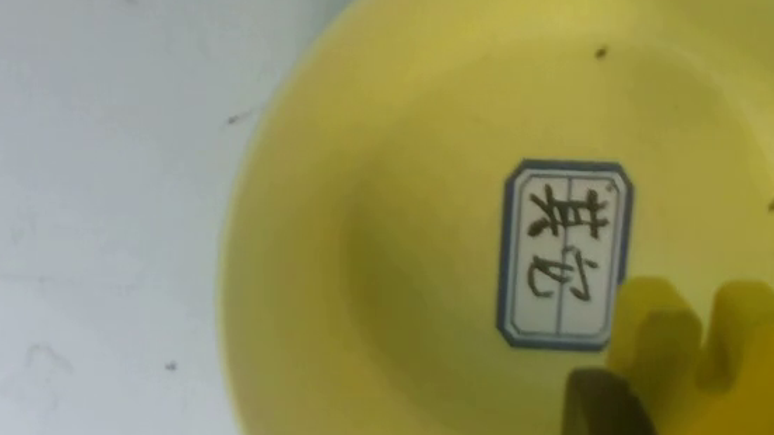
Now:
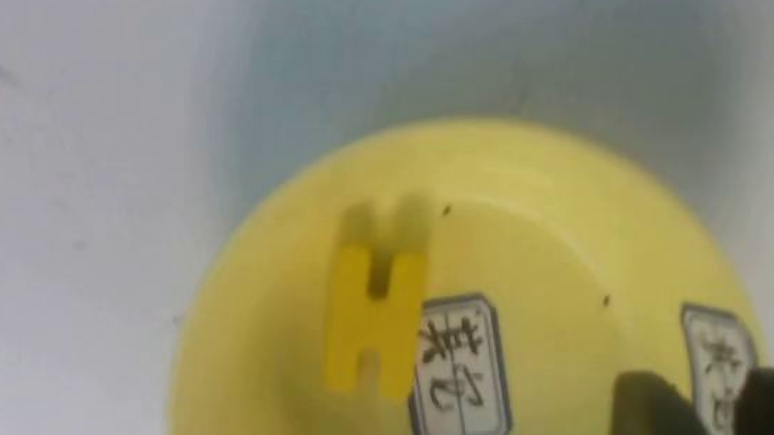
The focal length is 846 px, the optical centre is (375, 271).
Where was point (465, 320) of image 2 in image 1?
[592, 194]
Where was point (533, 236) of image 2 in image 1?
[702, 103]
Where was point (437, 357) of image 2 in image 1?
[547, 231]
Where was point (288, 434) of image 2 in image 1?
[353, 290]
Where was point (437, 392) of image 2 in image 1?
[537, 273]
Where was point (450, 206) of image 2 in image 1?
[606, 48]
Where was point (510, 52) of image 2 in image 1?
out of view
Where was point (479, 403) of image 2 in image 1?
[585, 297]
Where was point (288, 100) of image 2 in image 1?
out of view
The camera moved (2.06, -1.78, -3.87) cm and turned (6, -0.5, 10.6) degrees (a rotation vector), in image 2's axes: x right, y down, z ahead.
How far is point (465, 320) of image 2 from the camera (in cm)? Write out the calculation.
Same point in image 1: (592, 194)
Lens distortion: small
Without the rotation = (592, 194) rotated by (-6, 0.5, -10.6) degrees = (589, 243)
Parallax in x = 589 - 465 = 124 px
Pixels from centre = 589 - 375 = 214 px
Depth = (focal length * move right - pixels from centre * move ahead) / parallax = (846 * 2.06 - 214 * (-3.87)) / 124 = (1742.76 - (-828.18)) / 124 = 2570.94 / 124 = 20.7 cm
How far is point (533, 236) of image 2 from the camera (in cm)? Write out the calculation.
Same point in image 1: (702, 103)
Lens distortion: small
Without the rotation = (702, 103) rotated by (-6, 0.5, -10.6) degrees = (676, 136)
Parallax in x = 676 - 533 = 143 px
Pixels from centre = 676 - 375 = 301 px
Depth = (focal length * move right - pixels from centre * move ahead) / parallax = (846 * 2.06 - 301 * (-3.87)) / 143 = (1742.76 - (-1164.87)) / 143 = 2907.63 / 143 = 20.3 cm
